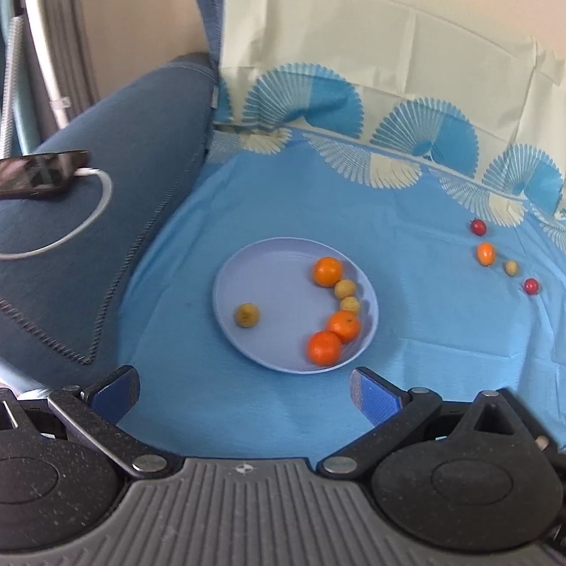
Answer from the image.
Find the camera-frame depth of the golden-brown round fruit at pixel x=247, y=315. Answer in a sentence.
The golden-brown round fruit at pixel x=247, y=315 appears at a camera distance of 35.9 centimeters.
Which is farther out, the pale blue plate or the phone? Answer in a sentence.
When the pale blue plate and the phone are compared by camera distance, the farther is the pale blue plate.
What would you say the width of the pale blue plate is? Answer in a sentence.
From the image, the width of the pale blue plate is estimated at 19.8 centimeters.
